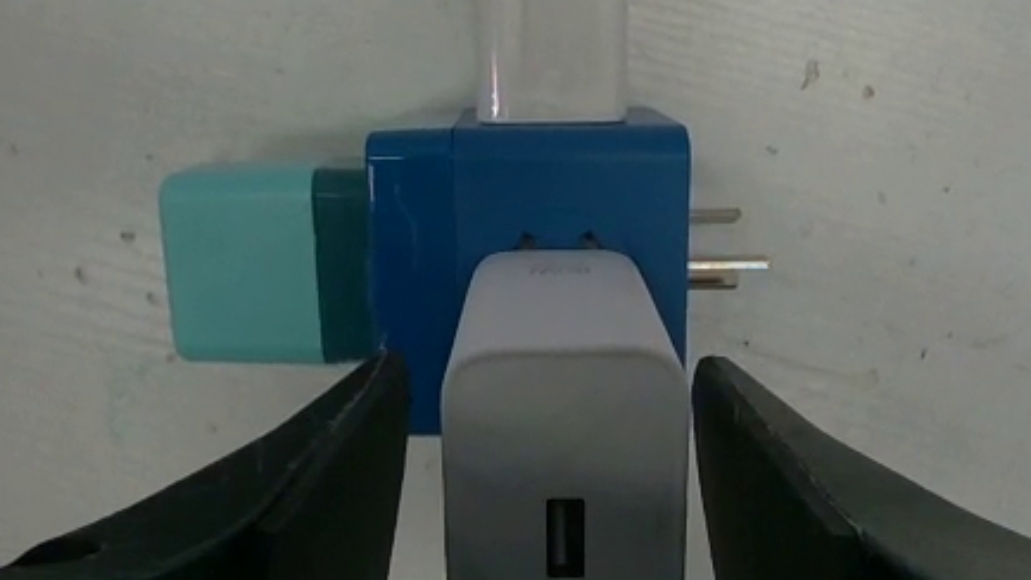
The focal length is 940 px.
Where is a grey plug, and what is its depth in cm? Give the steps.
Location: (564, 562)
Opposite edges: (445, 483), (685, 483)
Size in pixels = 685 - 445 = 240 px
True size ≈ 3.0 cm
Distance from the camera = focal length · true size / size in pixels = 940 · 3.0 / 240 = 11.8 cm
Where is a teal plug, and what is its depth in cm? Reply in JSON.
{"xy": [243, 300], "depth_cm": 18.6}
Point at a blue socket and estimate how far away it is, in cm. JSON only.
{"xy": [528, 181], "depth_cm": 16.7}
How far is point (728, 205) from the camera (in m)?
0.229
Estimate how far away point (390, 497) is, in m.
0.134
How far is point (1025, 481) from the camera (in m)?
0.245
